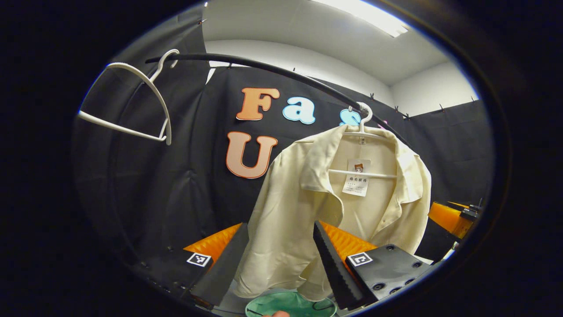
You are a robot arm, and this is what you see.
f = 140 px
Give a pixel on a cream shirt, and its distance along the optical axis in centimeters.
column 299, row 211, 28.3 cm

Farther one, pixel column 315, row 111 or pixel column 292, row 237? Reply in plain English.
Pixel column 315, row 111.

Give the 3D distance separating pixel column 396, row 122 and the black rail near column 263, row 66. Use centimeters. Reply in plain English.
It comes to 129.6 cm.

